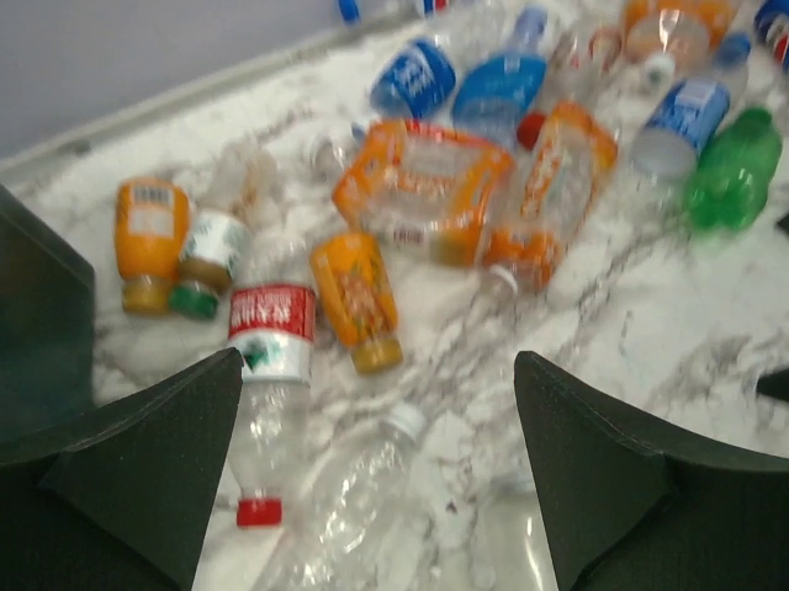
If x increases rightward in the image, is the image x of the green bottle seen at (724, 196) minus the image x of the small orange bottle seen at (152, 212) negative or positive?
positive
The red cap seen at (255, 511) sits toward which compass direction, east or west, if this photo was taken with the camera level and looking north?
west
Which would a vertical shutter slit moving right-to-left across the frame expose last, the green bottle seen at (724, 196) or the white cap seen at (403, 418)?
the white cap
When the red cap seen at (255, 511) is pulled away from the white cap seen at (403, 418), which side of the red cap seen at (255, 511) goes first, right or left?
left
